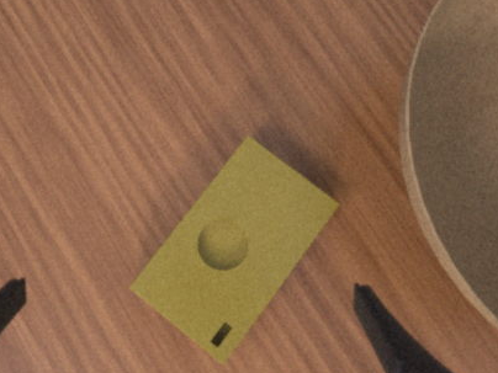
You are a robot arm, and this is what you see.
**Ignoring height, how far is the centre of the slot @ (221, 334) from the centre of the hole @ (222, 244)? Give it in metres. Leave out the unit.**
0.054

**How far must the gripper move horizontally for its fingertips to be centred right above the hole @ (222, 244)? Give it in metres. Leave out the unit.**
0.022

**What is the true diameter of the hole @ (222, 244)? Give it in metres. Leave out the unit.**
0.032

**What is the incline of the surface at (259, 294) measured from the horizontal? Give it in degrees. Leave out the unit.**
0

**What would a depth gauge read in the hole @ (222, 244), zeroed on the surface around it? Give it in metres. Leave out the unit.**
0.006

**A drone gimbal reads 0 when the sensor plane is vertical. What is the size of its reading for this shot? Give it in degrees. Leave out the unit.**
82

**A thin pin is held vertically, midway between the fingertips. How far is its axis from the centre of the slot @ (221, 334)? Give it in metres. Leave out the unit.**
0.042

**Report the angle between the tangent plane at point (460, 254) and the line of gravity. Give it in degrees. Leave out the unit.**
39

